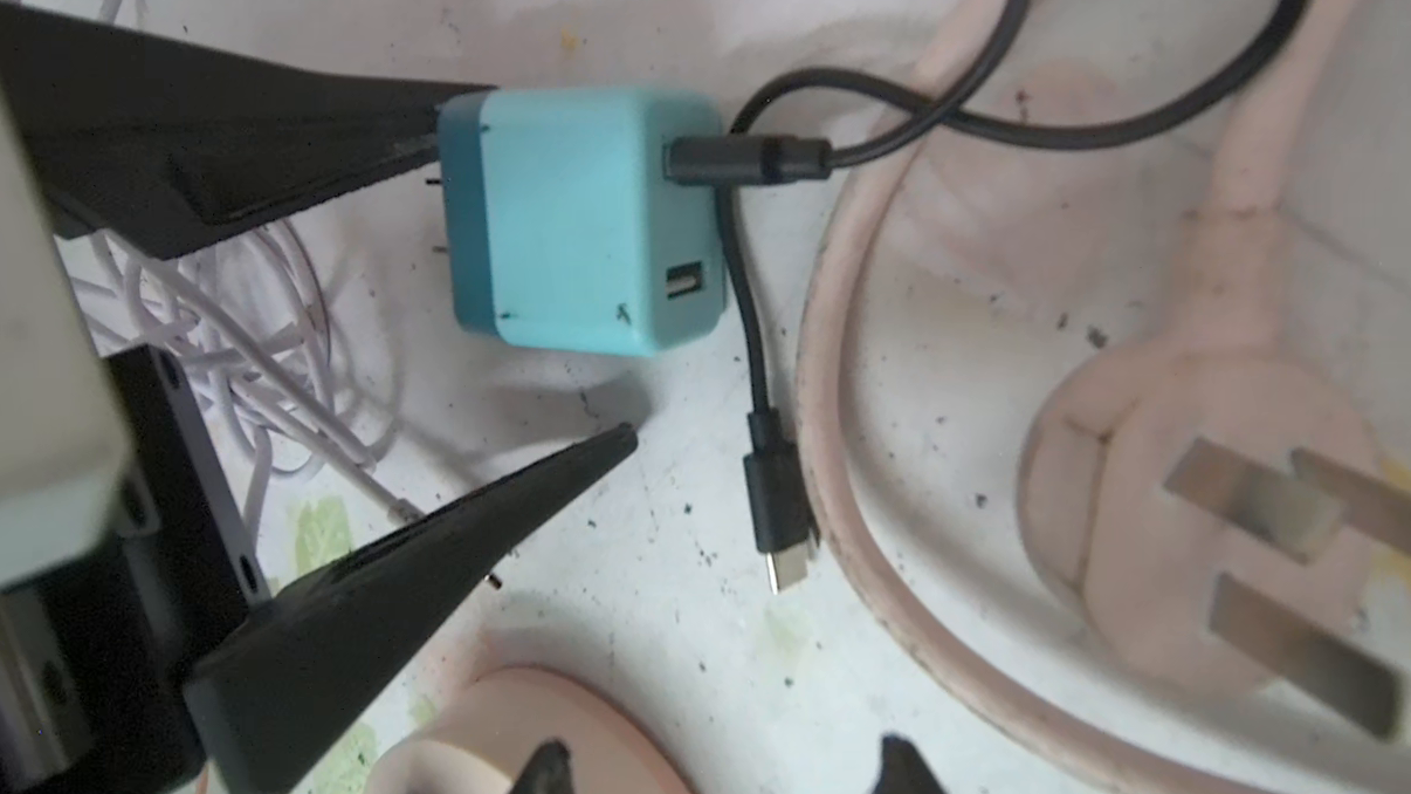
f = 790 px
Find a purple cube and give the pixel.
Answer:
No purple cube in this image.
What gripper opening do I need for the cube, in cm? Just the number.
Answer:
5
